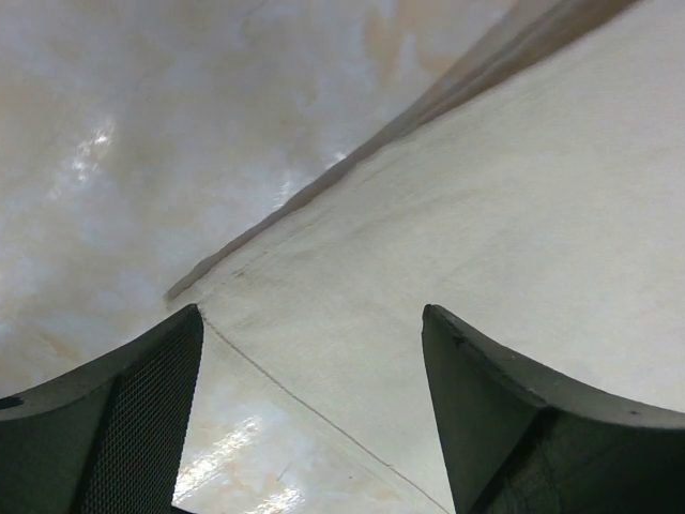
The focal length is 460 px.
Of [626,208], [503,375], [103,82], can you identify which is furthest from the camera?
[626,208]

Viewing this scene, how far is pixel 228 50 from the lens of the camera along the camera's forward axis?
0.153m

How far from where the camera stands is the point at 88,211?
0.547ft

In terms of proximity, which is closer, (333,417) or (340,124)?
(340,124)

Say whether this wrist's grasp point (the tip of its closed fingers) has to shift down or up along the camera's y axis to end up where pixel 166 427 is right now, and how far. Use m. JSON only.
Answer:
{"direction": "down", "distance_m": 0.022}

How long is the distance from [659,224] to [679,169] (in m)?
0.032

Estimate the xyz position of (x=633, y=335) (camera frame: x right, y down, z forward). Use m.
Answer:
(0.187, 0.051, 0.309)

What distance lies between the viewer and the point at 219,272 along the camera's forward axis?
7.75 inches

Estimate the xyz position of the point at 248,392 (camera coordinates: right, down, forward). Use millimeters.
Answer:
(-49, 71, 239)

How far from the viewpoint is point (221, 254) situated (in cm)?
19.3

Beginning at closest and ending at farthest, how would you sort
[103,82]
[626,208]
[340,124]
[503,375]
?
[503,375] < [103,82] < [340,124] < [626,208]

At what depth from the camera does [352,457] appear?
0.295m

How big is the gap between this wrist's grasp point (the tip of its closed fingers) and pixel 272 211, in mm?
59

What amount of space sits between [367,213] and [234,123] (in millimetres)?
69

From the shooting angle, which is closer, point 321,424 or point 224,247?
point 224,247

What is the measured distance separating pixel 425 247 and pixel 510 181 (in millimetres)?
48

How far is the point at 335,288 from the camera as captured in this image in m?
0.219

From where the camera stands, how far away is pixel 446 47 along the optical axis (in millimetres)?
175

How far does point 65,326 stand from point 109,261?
3.8 cm

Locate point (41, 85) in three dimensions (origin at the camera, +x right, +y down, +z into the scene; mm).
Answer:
(-97, -55, 142)

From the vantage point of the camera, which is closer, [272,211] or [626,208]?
[272,211]

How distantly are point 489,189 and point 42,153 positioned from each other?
181mm

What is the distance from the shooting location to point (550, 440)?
0.071 metres

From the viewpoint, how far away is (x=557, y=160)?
217 mm

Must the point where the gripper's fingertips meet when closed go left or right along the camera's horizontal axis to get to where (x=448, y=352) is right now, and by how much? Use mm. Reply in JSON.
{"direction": "right", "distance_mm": 37}

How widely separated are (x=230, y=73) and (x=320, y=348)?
0.139m

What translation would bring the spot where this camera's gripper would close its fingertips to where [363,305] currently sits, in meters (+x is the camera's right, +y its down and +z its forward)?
(0.020, 0.005, 0.082)
